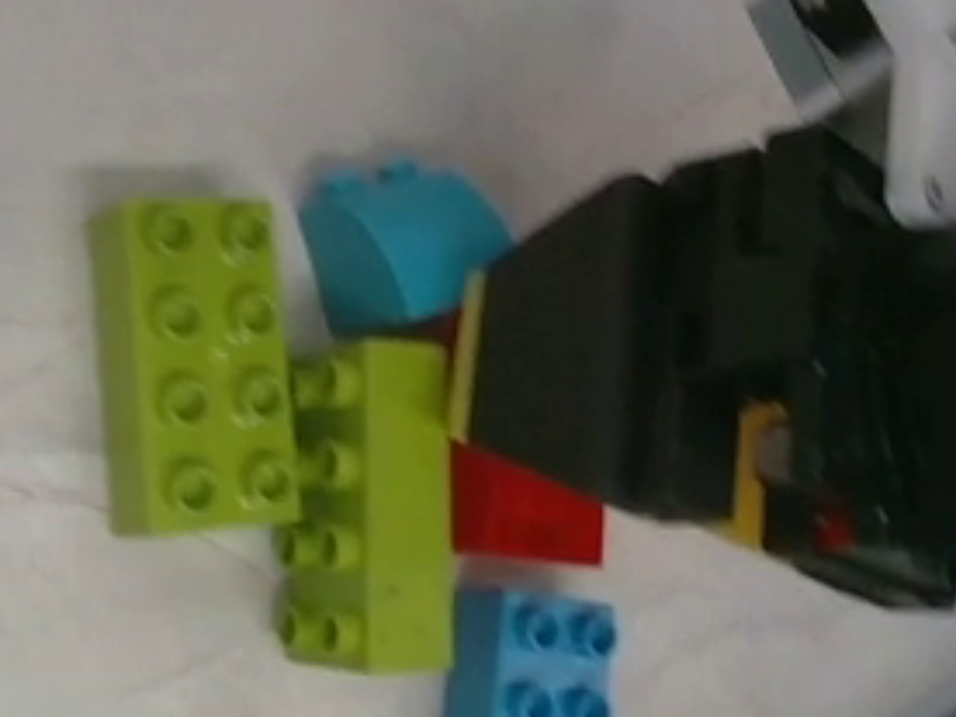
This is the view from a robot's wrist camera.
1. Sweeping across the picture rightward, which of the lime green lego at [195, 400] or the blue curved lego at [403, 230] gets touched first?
the lime green lego
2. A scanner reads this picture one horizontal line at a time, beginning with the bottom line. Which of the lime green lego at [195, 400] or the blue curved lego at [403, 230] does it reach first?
the lime green lego
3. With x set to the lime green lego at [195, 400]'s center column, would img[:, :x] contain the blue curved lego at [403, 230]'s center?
no
